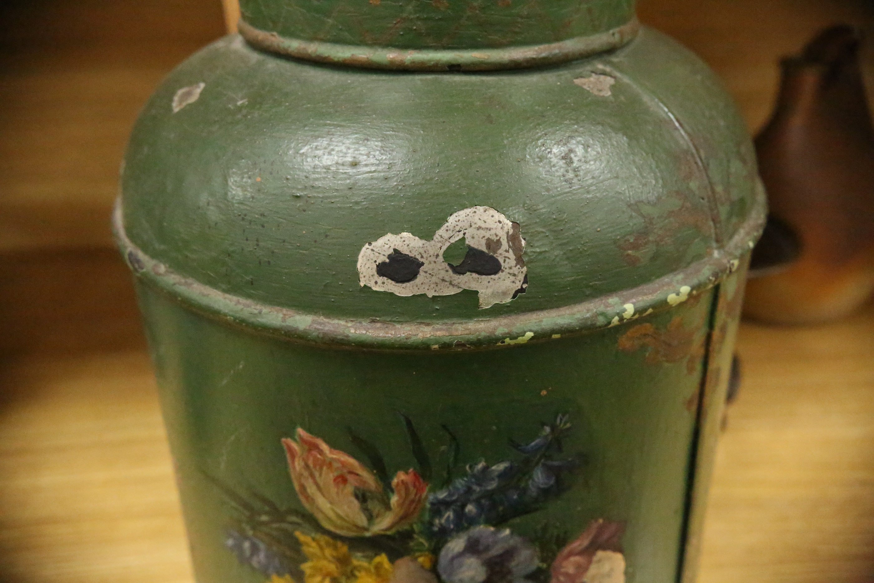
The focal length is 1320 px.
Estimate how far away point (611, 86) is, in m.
0.563
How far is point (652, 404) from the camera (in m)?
0.584
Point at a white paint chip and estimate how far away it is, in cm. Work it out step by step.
Pixel: (441, 276)
Edges: (357, 267), (523, 250)
Apparent size = √((523 - 357)² + (267 - 250)²) = 167 px
True size ≈ 6.6 cm
Distance from the camera = focal length × true size / apparent size = 1320 × 6.6 / 167 = 52.2 cm
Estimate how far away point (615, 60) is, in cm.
58.1
